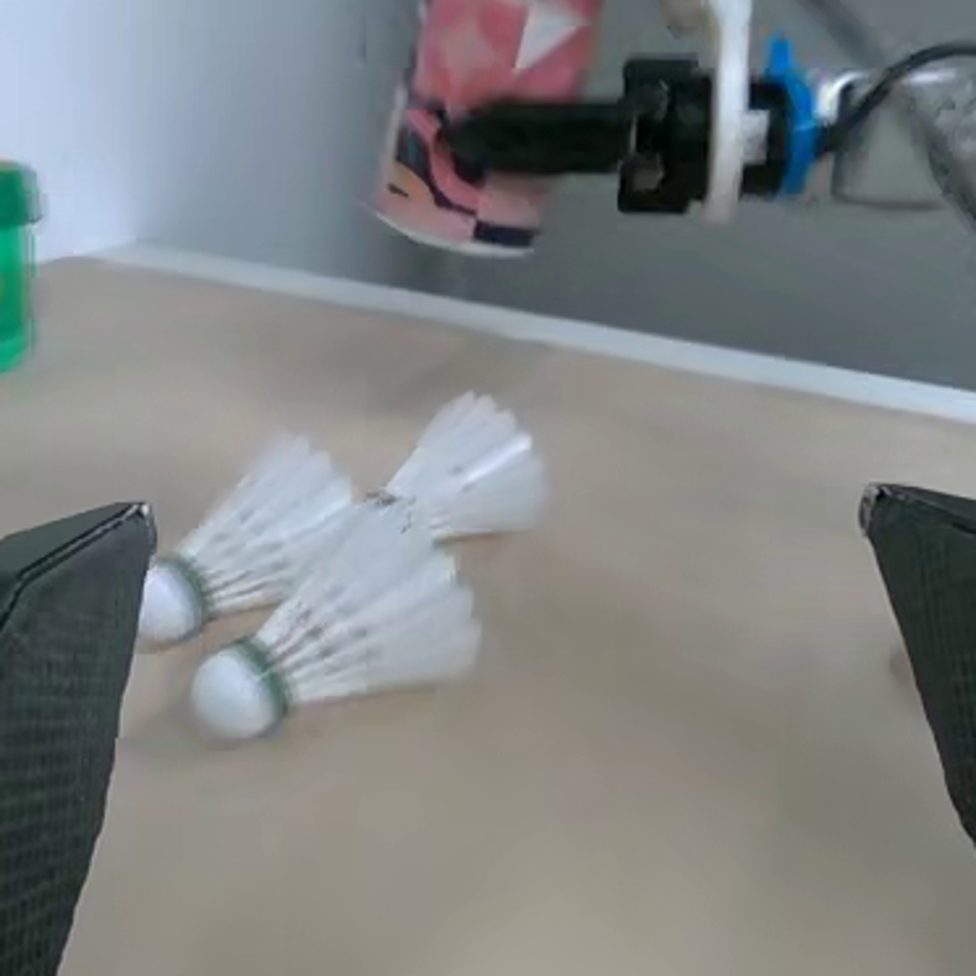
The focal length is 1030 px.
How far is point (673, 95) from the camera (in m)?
0.406
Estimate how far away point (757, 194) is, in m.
0.429
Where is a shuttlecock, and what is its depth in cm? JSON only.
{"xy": [378, 621], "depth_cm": 30.0}
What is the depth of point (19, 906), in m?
0.070
